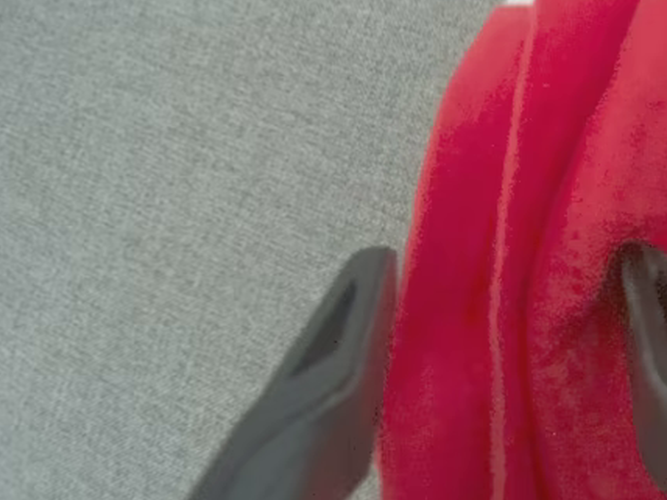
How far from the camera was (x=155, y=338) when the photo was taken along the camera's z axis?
209 mm

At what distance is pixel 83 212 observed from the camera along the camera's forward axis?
0.226 meters

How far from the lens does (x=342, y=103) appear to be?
0.620ft

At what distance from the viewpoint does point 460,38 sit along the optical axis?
176 millimetres

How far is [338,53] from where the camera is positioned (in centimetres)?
19.2

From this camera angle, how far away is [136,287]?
0.213 m

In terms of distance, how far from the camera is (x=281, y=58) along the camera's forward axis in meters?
0.199

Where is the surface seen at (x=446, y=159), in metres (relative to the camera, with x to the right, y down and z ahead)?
(0.020, -0.016, 0.136)

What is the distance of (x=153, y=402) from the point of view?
0.207 m

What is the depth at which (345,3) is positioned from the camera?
193 millimetres

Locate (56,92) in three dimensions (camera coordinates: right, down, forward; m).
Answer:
(-0.074, -0.044, 0.236)
